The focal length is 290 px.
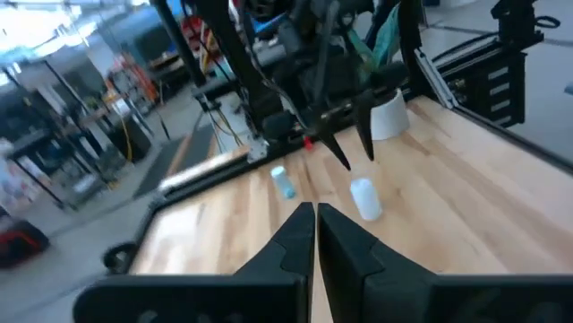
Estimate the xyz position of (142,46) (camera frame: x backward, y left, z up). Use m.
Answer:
(-4.358, 2.218, 1.783)

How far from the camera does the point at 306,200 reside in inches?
21.05

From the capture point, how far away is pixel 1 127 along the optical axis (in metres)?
3.367

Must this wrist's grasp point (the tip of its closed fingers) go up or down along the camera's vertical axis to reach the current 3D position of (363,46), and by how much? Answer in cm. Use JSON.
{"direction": "up", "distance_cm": 24.0}

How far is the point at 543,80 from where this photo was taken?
185.6cm

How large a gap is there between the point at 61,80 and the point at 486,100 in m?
4.986

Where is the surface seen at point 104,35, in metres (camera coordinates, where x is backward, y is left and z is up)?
(-4.128, 2.661, 1.849)

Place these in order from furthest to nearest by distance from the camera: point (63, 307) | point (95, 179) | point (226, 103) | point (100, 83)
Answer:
point (100, 83) > point (95, 179) > point (63, 307) > point (226, 103)

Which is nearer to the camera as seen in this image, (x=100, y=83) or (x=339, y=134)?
(x=339, y=134)

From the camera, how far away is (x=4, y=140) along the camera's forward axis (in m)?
3.407

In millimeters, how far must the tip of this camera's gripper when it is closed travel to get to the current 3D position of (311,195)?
434

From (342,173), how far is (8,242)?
3839mm

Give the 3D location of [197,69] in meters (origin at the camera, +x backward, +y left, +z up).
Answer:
(-1.089, 0.346, 0.356)

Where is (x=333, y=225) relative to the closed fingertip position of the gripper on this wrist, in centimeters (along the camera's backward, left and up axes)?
(2.5, -0.3, 0.1)

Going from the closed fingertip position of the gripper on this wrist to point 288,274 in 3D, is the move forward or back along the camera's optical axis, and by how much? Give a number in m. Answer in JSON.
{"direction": "back", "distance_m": 0.051}

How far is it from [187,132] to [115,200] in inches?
54.93

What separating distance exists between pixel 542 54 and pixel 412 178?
97.28 inches

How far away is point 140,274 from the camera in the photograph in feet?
1.846

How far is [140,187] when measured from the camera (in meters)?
3.256

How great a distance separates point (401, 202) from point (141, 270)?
0.505m

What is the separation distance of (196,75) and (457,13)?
3.687 metres

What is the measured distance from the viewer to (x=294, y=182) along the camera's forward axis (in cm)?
59.8

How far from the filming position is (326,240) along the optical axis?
0.282ft

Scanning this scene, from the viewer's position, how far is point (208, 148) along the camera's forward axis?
337.0cm

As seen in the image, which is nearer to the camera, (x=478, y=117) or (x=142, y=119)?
(x=478, y=117)

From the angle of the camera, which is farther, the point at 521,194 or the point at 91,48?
the point at 91,48

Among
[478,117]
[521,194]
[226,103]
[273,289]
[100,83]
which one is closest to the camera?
[273,289]
